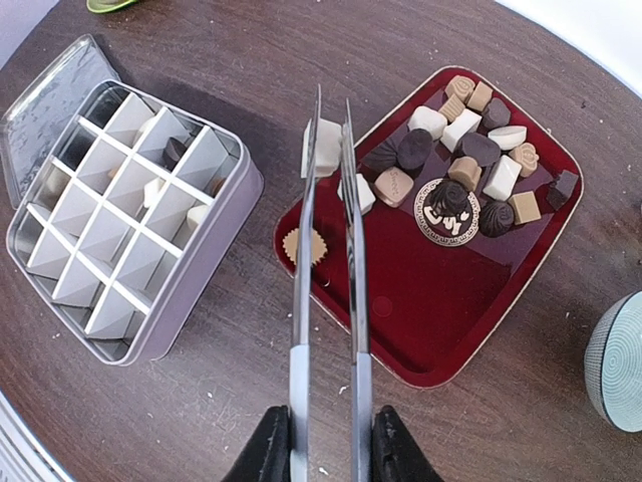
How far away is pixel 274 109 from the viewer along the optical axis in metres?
0.285

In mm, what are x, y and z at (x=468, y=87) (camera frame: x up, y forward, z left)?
(132, 261, -126)

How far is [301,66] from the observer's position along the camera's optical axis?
11.64 inches

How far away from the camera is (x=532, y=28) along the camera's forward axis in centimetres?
30.5

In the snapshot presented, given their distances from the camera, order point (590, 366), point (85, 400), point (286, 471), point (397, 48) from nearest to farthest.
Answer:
1. point (286, 471)
2. point (590, 366)
3. point (85, 400)
4. point (397, 48)

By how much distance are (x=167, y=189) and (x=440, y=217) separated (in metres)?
0.204

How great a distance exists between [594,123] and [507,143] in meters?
0.149

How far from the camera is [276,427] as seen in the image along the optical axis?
0.254 ft

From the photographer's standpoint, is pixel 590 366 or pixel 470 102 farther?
pixel 470 102

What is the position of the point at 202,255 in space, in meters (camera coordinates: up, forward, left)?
(-0.012, 0.223, 0.085)

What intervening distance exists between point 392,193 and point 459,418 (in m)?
0.181

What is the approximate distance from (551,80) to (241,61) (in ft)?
1.082

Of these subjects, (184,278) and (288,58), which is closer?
(184,278)

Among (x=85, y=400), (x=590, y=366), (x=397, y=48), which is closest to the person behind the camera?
(x=590, y=366)

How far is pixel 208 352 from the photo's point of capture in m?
0.241

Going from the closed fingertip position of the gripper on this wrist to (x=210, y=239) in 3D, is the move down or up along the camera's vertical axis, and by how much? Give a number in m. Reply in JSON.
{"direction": "up", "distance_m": 0.054}

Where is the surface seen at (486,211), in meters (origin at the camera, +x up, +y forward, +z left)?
(0.021, 0.246, -0.125)

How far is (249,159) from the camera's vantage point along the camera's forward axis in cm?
22.3

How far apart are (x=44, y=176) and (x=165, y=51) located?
0.619 feet

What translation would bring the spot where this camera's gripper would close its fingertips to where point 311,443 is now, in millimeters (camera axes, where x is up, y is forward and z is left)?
(-98, 130, 13)

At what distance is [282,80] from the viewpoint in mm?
293

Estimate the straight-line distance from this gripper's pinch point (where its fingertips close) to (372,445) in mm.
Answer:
19

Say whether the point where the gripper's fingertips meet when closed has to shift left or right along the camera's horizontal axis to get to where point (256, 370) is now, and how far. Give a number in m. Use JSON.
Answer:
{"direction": "left", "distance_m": 0.054}

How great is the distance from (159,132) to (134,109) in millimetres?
45

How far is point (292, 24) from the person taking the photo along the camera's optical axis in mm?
311

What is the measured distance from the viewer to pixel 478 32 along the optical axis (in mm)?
303

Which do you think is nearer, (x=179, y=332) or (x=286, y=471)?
(x=286, y=471)
